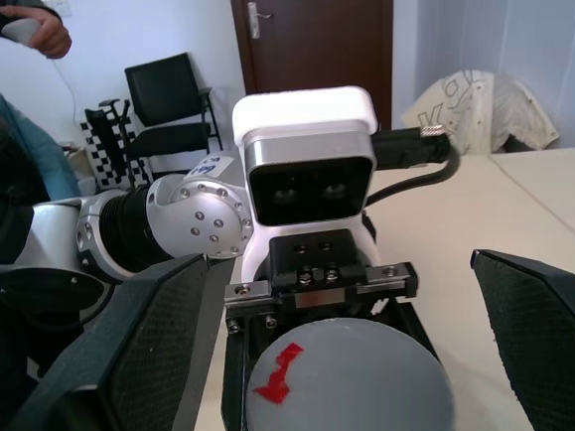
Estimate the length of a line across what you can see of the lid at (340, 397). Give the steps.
True size ≈ 4.6 cm
Endpoints: (246, 397), (452, 397)
Size in the image = 452 − 246 = 206 px
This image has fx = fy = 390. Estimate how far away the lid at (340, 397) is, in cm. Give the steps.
Depth = focal length × true size ÷ size in the image = 390 × 4.6 ÷ 206 = 8.7 cm
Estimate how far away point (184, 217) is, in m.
0.23
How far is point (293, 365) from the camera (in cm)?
9.4
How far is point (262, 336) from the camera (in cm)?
14.3
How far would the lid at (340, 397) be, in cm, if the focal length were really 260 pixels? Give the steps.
Depth = focal length × true size ÷ size in the image = 260 × 4.6 ÷ 206 = 5.8 cm
